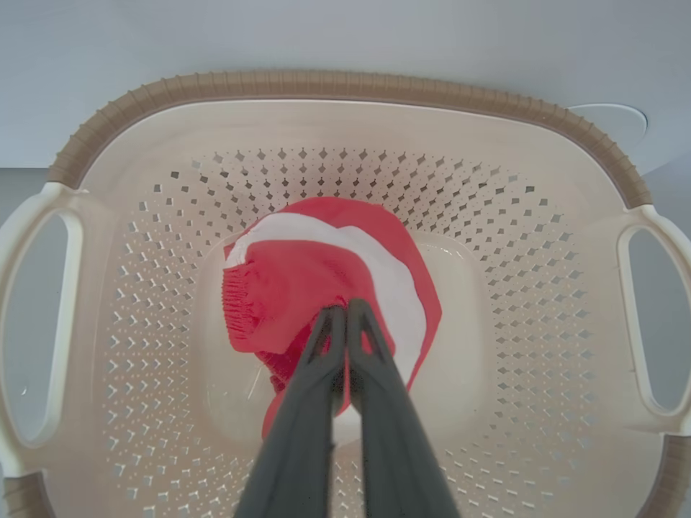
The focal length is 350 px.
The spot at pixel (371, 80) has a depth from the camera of 19.4 cm.
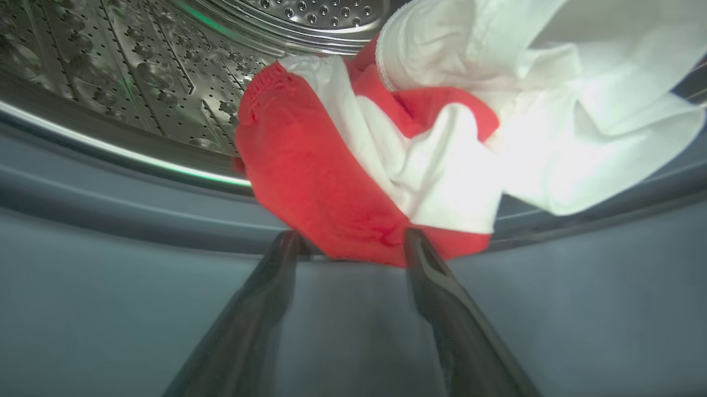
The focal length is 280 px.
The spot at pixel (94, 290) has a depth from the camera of 9.4 cm.
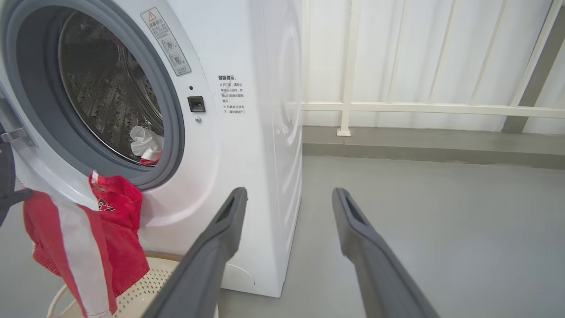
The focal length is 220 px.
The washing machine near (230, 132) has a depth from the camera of 29.3 cm.
